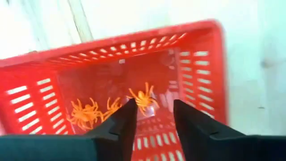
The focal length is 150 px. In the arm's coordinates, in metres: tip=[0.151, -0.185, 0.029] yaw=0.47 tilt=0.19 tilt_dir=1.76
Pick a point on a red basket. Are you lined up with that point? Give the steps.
Red basket: at (201, 67)
Where the gripper would land: (152, 94)
Offset right in the picture ≈ 0.034 m
Offset up in the picture ≈ 0.030 m
Picture right, in the arm's axes = (cos(yaw), sin(yaw)) = (cos(0.47), sin(0.47)) = (0.892, 0.453)
Picture up, in the arm's axes = (-sin(yaw), cos(yaw)) = (-0.453, 0.892)
Move = offset right × picture right + offset up × picture up = 0.034 × (0.892, 0.453) + 0.030 × (-0.453, 0.892) = (0.017, 0.042) m
Target = tip + move = (0.151, -0.185) + (0.017, 0.042) = (0.168, -0.143) m
Distance to move = √(0.017² + 0.042²) = 0.045 m
Lined up (within 0.02 m)? 0.045 ≥ 0.02, so no
